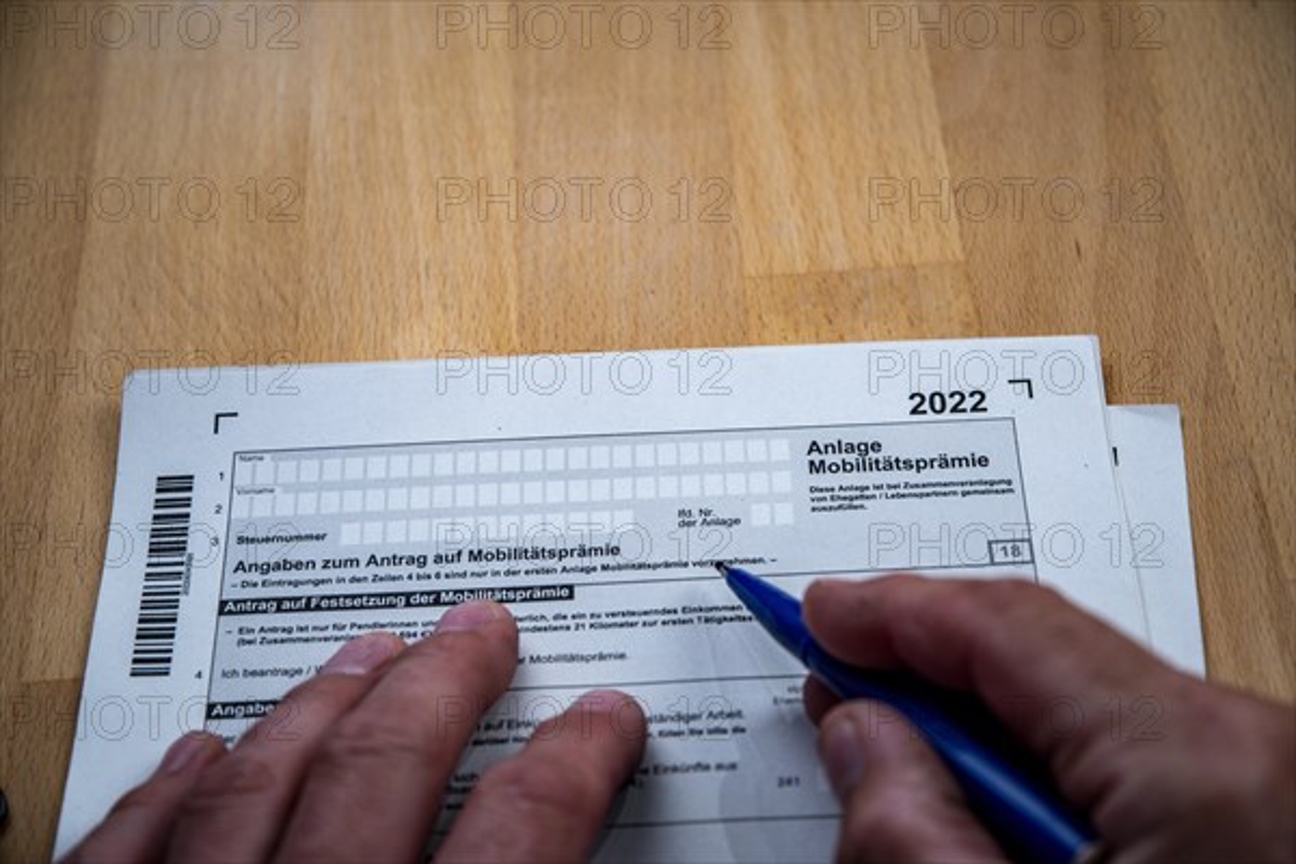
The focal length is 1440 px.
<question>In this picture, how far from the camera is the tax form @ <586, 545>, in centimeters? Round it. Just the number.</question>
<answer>30</answer>
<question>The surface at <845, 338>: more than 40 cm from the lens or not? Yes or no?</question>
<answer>no</answer>
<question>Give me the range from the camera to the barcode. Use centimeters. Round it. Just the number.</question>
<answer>30</answer>
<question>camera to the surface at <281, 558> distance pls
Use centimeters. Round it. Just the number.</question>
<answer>30</answer>
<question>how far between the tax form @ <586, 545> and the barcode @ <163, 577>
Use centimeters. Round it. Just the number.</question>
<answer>9</answer>
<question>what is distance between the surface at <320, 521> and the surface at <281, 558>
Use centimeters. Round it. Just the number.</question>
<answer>1</answer>
